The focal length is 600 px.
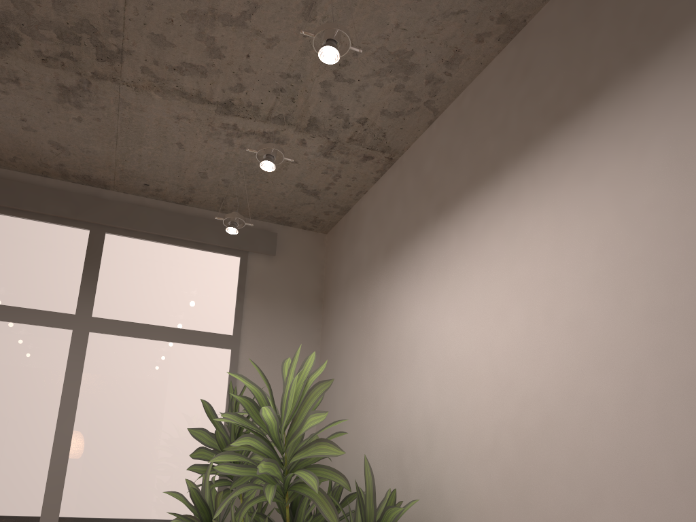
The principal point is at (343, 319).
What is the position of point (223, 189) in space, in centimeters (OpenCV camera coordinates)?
(-80, -87, 404)

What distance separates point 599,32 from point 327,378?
8.97ft

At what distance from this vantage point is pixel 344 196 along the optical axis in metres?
4.06

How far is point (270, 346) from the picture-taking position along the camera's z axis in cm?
429

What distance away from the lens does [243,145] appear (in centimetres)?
350

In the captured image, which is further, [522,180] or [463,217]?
[463,217]

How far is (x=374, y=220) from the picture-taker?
3782 mm

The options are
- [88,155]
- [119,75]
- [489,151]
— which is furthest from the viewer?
[88,155]

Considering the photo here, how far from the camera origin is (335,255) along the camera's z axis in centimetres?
441

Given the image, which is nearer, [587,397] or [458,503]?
[587,397]

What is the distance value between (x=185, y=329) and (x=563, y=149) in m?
2.76

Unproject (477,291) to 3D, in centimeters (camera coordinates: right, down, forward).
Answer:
(57, -12, 257)

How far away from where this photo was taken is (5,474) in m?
3.50

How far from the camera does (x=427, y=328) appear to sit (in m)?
2.94

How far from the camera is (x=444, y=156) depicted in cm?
303

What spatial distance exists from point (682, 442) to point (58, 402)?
11.2ft

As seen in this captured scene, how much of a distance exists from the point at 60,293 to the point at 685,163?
3.53 m

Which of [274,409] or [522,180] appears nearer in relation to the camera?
[522,180]

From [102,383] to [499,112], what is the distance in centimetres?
284

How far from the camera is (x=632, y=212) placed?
183 centimetres

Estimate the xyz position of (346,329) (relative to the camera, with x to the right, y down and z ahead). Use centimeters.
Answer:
(2, 7, 398)

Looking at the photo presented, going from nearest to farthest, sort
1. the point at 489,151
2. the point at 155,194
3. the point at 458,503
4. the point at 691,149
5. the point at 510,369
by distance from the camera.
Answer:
the point at 691,149, the point at 510,369, the point at 458,503, the point at 489,151, the point at 155,194

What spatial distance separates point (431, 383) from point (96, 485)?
2.22 m
